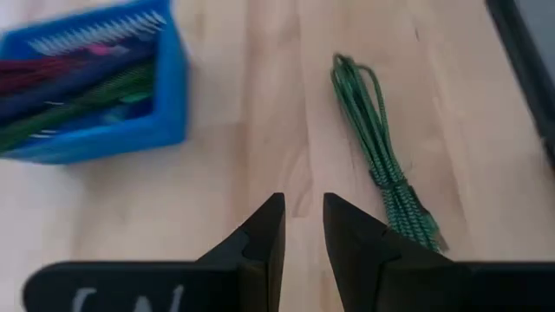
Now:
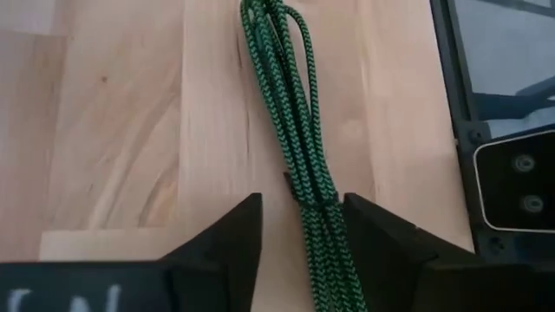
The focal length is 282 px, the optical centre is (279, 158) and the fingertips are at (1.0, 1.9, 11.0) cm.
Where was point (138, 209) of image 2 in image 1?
[292, 207]
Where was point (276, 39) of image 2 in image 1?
[355, 87]
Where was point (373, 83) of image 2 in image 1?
[447, 109]
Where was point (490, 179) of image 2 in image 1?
out of view
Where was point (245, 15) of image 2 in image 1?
[334, 77]
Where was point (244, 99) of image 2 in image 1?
[347, 137]
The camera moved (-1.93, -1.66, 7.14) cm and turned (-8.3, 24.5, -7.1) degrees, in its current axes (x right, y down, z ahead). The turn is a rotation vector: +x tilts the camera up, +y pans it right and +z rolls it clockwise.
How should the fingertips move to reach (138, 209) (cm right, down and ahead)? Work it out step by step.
In image 1: (292, 207)
Lens distortion: small
Without the rotation = (292, 207) rotated by (8.3, -24.5, 7.1) degrees = (163, 161)
Shift in y = 161 − 209 = -48 px
Pixels from centre = 161 − 158 = 3 px
Depth = (focal length × move down − pixels from centre × move ahead) / shift = (282 × (-1.66) − 3 × 7.14) / (-48) = (-468.12 − 21.42) / (-48) = -489.54 / (-48) = 10.2 cm
Right of the camera = (x − centre x) × depth / focal length = (138 − 279) × 10.2 / 282 = -5.1 cm
Down from the camera = (y − centre y) × depth / focal length = (209 − 158) × 10.2 / 282 = 1.8 cm
Offset = (right, down, depth) − fingertips = (-5.1, 1.8, 10.2) − (1.0, 1.9, 11.0) = (-6.1, -0.1, -0.8) cm
Between the fingers? no
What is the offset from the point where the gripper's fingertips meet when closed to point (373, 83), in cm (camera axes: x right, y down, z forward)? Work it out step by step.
In image 1: (447, 109)
Lens distortion: small
Without the rotation = (447, 109) rotated by (8.3, -24.5, 7.1) degrees = (319, 87)
Shift in x = 319 − 373 = -54 px
Pixels from centre = 319 − 279 = 40 px
Depth = (focal length × move right − pixels from centre × move ahead) / shift = (282 × (-1.93) − 40 × 7.14) / (-54) = (-544.26 − 285.6) / (-54) = -829.86 / (-54) = 15.4 cm
Right of the camera = (x − centre x) × depth / focal length = (373 − 279) × 15.4 / 282 = 5.1 cm
Down from the camera = (y − centre y) × depth / focal length = (83 − 158) × 15.4 / 282 = -4.1 cm
Offset = (right, down, depth) − fingertips = (5.1, -4.1, 15.4) − (1.0, 1.9, 11.0) = (4.1, -6.0, 4.4) cm
Between the fingers? no
